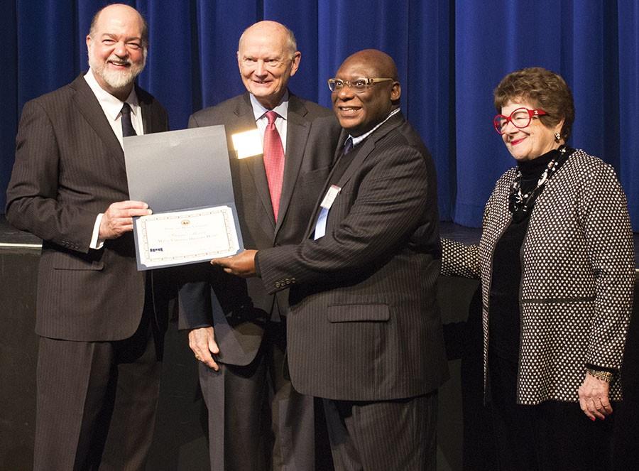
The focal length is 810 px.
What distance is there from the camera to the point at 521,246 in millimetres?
2133

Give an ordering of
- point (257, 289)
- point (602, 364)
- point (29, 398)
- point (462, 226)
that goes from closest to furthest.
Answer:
point (602, 364), point (257, 289), point (29, 398), point (462, 226)

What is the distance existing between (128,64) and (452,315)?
129 centimetres

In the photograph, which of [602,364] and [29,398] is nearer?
[602,364]

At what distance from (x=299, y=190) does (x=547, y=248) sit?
0.71 metres

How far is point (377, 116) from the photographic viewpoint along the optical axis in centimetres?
212

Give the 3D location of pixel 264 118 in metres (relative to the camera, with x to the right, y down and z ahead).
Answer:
(-0.17, -0.35, 2.45)

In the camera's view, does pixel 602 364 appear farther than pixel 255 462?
No

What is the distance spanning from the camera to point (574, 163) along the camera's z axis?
2088 millimetres

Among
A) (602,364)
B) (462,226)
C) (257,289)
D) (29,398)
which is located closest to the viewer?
(602,364)

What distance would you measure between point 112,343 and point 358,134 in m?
0.96

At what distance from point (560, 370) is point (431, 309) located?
36cm

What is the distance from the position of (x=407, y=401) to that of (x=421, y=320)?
0.22 meters

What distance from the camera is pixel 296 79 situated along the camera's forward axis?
3.73 meters

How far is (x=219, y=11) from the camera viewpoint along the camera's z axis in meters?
3.78

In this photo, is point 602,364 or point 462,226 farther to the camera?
point 462,226

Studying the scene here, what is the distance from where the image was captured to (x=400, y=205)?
2.02 meters

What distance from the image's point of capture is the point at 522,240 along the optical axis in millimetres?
2133

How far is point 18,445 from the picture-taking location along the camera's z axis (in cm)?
300

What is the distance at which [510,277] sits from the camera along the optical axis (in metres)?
2.16

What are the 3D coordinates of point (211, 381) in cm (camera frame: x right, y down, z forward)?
(-33, 44, 247)

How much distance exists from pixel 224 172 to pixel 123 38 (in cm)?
56

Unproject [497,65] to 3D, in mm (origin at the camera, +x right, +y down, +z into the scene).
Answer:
(771, -739, 3527)
